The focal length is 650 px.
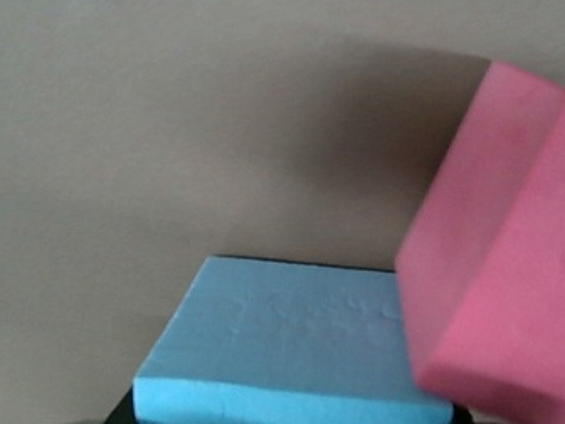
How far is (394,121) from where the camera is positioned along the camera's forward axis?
168 millimetres

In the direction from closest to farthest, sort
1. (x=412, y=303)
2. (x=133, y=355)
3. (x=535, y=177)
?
(x=535, y=177), (x=412, y=303), (x=133, y=355)

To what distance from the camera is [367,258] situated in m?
0.18

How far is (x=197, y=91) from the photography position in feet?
0.56

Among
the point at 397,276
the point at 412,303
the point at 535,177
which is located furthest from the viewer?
the point at 397,276

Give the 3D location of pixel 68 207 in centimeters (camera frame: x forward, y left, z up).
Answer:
(18.7, 5.9, 0.2)

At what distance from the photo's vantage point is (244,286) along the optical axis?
16.8cm

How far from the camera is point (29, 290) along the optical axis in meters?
0.20

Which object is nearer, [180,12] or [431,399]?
[431,399]

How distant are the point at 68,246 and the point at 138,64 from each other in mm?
56

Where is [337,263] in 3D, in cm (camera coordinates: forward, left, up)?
(18.2, -1.5, -1.4)

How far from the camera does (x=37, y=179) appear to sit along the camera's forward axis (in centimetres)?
18.5

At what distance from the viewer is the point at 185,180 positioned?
0.591 feet

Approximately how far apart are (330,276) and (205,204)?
3.9 cm

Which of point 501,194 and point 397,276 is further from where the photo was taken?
point 397,276

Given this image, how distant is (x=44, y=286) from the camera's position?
7.68 inches

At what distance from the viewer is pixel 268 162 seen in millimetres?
176

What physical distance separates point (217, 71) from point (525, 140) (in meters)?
0.08

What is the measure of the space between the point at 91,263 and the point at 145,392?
7.0 centimetres

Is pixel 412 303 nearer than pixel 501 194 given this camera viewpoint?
No

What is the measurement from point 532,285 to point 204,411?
0.217 feet

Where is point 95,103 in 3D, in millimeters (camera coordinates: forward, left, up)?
(176, 50, 29)

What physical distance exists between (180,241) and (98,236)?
0.92 inches
